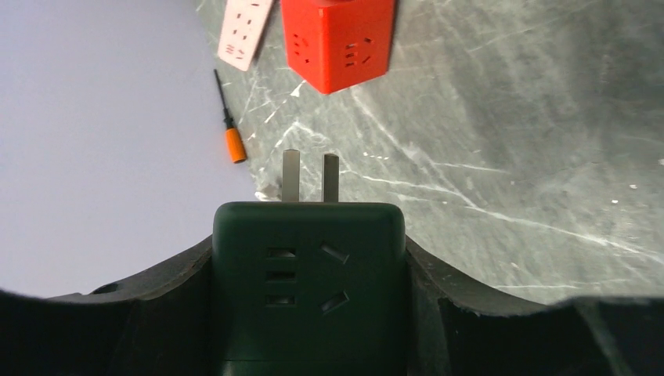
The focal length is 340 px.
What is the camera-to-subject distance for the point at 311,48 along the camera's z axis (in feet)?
0.752

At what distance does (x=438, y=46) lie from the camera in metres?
0.217

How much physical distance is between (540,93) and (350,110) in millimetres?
173

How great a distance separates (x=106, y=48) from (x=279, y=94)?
35.8 cm

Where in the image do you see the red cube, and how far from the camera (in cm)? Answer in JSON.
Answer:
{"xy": [337, 40], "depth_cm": 21.8}

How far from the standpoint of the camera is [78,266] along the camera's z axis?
52.1cm

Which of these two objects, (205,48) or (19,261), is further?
(205,48)

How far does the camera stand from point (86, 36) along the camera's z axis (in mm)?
557

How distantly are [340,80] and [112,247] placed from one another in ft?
1.649

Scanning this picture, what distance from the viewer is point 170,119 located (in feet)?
1.983

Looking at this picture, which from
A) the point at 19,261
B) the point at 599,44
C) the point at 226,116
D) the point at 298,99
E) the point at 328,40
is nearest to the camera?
the point at 599,44

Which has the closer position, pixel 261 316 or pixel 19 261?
pixel 261 316

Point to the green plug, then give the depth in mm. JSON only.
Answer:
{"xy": [308, 291], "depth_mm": 95}

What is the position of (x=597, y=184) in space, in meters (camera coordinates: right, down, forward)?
(0.130, -0.003, 0.164)

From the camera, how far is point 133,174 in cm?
56.9

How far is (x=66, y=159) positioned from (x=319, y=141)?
1.401ft

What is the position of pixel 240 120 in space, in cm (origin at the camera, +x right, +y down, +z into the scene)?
(-16.3, -12.6, 61.0)

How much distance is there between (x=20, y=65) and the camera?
20.22 inches

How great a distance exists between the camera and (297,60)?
0.830 ft
